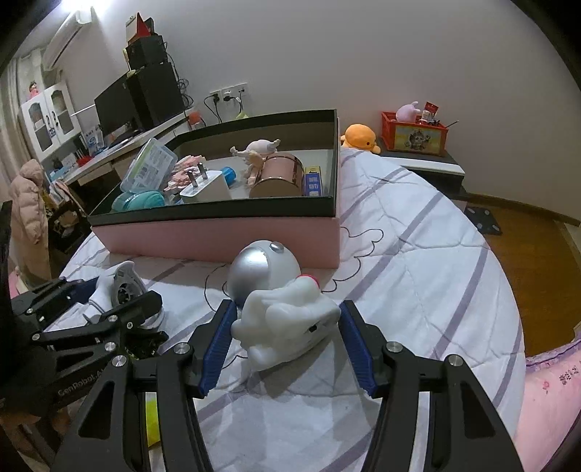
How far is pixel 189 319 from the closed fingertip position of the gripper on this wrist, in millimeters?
74

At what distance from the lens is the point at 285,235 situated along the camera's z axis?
142 millimetres

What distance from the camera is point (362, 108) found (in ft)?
3.275

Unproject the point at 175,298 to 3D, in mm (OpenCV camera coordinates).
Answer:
(-88, 40, 161)

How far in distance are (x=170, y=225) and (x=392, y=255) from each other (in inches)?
6.72

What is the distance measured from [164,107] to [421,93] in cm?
142.0

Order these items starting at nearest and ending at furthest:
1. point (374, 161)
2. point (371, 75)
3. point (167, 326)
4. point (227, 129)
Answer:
point (167, 326) → point (374, 161) → point (227, 129) → point (371, 75)

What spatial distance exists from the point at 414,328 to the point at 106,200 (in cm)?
34.4

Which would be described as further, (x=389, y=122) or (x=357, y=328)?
(x=389, y=122)

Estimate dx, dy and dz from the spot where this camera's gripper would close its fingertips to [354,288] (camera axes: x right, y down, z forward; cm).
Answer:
(4.4, -1.1, 1.2)

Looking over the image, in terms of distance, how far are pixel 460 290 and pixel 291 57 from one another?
127.1cm

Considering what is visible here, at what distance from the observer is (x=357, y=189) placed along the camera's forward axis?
0.216 metres

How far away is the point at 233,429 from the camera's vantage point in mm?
91

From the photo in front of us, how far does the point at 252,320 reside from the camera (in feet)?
0.303

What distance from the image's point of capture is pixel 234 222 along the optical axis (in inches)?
5.63

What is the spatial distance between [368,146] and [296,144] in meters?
0.752

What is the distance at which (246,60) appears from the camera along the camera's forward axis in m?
0.894

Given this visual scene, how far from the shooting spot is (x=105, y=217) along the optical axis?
0.177m

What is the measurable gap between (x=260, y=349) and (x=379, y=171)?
231 millimetres

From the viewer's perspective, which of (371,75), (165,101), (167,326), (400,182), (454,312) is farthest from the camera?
(165,101)

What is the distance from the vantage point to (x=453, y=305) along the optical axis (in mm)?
114

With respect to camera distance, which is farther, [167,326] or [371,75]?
[371,75]

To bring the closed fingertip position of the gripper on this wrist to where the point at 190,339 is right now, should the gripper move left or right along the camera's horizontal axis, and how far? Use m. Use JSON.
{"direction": "left", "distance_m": 0.040}

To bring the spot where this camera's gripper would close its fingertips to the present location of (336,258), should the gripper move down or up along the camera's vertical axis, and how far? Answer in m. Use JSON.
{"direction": "up", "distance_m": 0.030}

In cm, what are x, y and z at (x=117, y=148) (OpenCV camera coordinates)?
(-95.9, -56.8, 90.8)

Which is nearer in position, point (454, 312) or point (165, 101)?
point (454, 312)

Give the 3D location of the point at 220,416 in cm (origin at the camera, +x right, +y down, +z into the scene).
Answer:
(-3.7, 9.5, 9.6)
